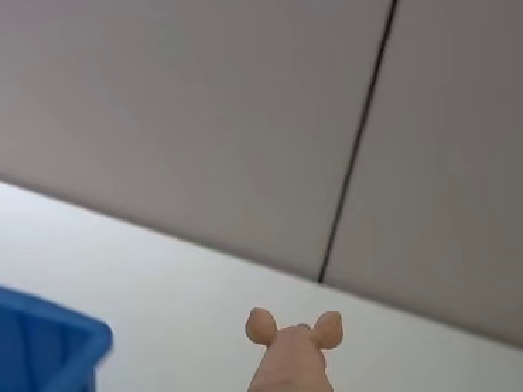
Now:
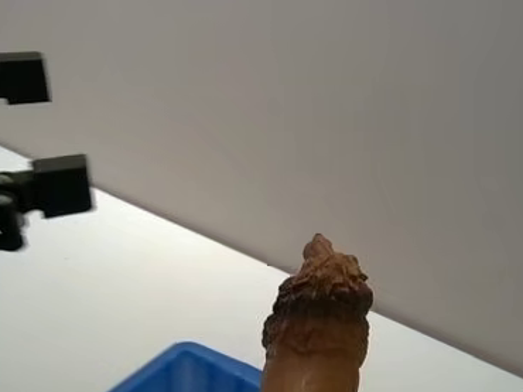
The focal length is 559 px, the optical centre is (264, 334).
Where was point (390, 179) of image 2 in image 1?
[92, 67]
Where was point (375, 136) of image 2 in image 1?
[66, 19]
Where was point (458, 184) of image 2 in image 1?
[157, 67]
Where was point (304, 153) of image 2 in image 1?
out of view
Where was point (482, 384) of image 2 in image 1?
[212, 271]
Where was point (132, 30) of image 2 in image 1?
out of view
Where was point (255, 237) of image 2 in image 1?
out of view
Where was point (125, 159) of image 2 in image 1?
out of view
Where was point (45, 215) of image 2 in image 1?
out of view
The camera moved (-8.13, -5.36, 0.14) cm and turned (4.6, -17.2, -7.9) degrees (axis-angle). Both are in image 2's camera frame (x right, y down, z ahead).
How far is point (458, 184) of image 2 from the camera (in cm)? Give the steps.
Match in image 1: (157, 67)
Lens distortion: small
Corrected for the turn = (157, 67) rotated by (-4.6, 17.2, 7.9) degrees = (360, 121)
Shift in x = 360 - 458 = -98 px
Pixels from centre = 360 - 264 = 96 px
Depth = (focal length × move right - pixels from centre × move ahead) / shift = (559 × (-8.13) - 96 × 0.14) / (-98) = (-4544.67 - 13.44) / (-98) = -4558.11 / (-98) = 46.5 cm
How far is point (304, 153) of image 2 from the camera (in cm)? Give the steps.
Match in image 1: out of view, so can't triangulate
Estimated depth ≈ 53.1 cm
